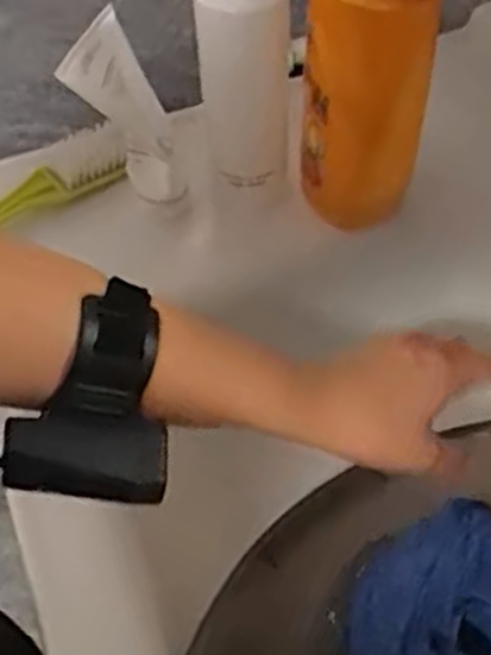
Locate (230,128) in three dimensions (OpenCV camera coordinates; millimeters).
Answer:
(-11, -140, 631)

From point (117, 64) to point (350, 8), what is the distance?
0.164 metres

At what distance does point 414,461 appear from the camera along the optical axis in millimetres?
478

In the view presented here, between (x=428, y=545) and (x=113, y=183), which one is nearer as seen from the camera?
(x=428, y=545)

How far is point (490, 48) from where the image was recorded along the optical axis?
818 mm

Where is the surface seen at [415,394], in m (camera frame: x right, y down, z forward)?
(0.088, 0.033, 0.474)

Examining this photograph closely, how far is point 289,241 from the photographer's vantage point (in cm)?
68.4

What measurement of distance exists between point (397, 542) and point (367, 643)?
0.201ft

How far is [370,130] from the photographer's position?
58.9 cm

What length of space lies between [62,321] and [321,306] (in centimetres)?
32.7

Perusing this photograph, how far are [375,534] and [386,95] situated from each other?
0.277 meters

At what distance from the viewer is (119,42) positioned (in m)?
0.593

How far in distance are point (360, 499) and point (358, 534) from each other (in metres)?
0.021

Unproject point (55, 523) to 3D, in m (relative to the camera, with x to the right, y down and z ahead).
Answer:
(-0.112, 0.114, 0.550)

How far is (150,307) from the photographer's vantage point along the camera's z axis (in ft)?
1.409

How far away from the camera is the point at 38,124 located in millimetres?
904

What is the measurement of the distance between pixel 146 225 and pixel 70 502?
8.71 inches

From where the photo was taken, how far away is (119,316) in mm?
416

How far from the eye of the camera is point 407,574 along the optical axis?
0.537 m
